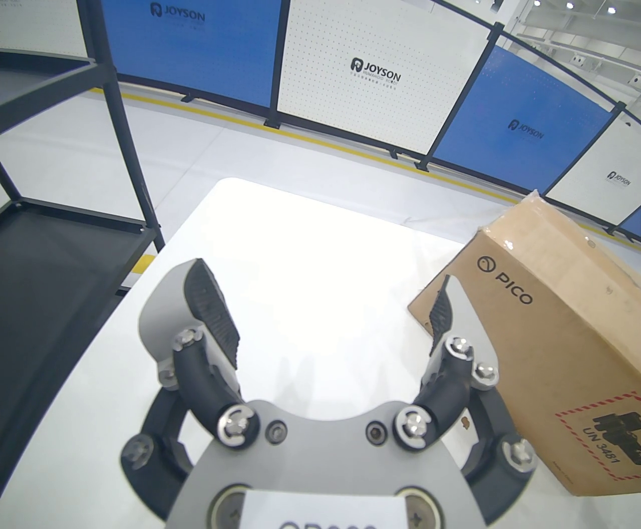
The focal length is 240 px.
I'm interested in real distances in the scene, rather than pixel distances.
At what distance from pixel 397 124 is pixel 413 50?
0.54 meters

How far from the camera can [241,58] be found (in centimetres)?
172.0

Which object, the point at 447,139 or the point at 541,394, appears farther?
the point at 447,139

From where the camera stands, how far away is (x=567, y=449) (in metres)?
0.23

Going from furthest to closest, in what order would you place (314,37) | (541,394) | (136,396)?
(314,37) → (541,394) → (136,396)

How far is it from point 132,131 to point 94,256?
1550mm

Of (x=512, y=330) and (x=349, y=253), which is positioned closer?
(x=512, y=330)

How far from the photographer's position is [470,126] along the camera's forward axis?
2.07 metres

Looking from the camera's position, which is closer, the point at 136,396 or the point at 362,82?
the point at 136,396

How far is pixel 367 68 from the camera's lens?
1.79 meters

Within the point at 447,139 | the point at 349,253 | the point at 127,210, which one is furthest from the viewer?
the point at 447,139

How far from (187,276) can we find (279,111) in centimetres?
238.6

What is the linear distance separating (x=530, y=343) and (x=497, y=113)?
2.56 metres

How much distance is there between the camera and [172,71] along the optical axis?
176.2 cm

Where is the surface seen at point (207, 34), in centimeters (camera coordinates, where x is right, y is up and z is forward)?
(-85.4, 165.0, 159.3)

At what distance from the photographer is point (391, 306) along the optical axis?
0.36 m

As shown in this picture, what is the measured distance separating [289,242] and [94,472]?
0.33 metres

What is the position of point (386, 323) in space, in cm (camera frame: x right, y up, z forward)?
(8.7, -8.3, 33.9)

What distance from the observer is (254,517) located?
0.142ft

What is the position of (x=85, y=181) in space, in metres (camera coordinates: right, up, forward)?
(-1.223, 0.423, 1.140)

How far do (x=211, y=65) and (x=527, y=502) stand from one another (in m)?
2.60

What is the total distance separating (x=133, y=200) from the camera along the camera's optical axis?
1145mm

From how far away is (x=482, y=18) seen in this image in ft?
5.00
